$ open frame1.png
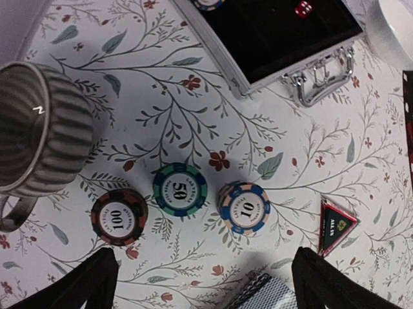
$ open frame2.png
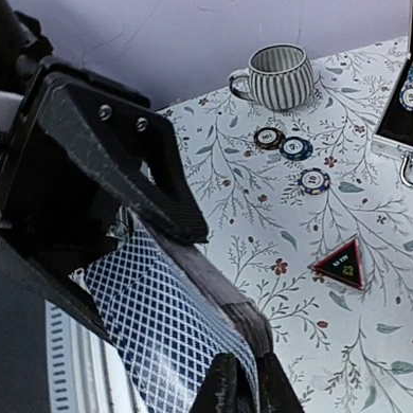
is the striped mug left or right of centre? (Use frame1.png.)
Left
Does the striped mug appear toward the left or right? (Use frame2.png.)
Right
